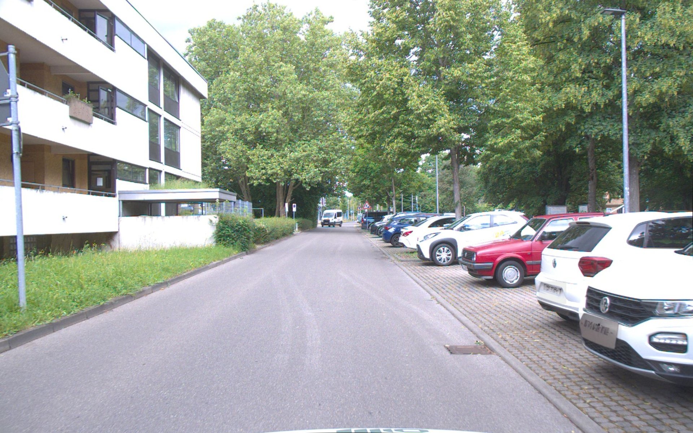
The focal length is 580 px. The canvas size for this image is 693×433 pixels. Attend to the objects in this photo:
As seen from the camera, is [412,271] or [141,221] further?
[141,221]

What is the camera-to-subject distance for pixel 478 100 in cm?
1957

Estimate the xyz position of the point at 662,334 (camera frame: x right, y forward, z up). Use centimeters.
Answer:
(238, 448, -89)

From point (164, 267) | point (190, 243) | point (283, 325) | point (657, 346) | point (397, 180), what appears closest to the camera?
point (657, 346)

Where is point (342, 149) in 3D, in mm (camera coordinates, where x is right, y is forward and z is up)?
(-921, 53694, 5549)

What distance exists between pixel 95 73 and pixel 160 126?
9.22 metres

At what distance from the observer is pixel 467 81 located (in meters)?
19.2

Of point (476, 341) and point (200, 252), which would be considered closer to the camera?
point (476, 341)

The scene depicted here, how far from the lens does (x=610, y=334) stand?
493cm

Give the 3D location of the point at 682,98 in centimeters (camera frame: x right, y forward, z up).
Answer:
(1317, 2325, 435)

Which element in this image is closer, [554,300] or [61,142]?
[554,300]

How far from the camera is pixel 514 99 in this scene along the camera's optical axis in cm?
2113

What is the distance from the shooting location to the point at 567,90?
22.4 m

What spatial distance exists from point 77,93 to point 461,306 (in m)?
19.0

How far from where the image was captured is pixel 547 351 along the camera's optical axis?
21.1ft

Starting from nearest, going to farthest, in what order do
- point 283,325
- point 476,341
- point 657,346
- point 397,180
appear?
point 657,346 < point 476,341 < point 283,325 < point 397,180

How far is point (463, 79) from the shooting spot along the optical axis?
19042mm

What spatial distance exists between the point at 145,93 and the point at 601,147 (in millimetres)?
29006

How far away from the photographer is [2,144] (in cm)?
1780

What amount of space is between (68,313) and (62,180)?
1553 centimetres

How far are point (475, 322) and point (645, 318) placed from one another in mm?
3818

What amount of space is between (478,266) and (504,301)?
177 cm

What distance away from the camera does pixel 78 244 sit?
74.8 feet
